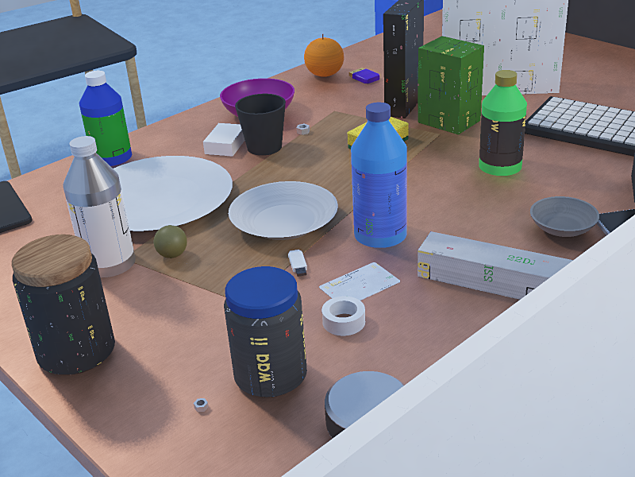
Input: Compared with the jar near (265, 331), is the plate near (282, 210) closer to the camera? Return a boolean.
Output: false
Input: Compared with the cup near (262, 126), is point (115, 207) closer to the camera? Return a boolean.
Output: true
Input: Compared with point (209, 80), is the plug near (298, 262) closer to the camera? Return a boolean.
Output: true
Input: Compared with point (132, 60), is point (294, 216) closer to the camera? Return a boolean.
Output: true
